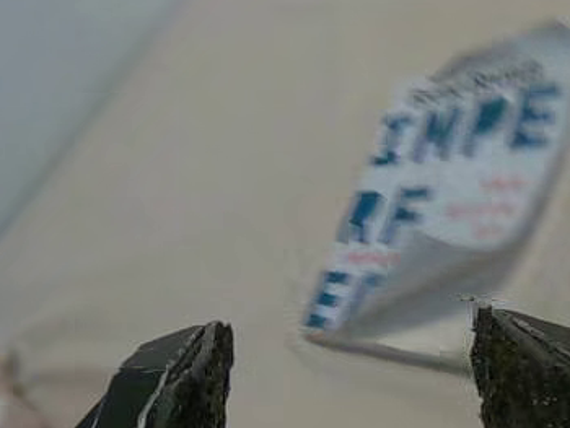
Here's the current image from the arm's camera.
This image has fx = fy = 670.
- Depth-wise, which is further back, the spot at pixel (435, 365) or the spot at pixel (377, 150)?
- Farther: the spot at pixel (377, 150)
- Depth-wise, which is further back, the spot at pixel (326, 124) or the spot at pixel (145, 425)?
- Farther: the spot at pixel (326, 124)
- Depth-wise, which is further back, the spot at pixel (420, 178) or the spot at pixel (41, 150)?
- Farther: the spot at pixel (41, 150)
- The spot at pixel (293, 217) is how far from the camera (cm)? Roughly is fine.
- I'd estimate 49cm.
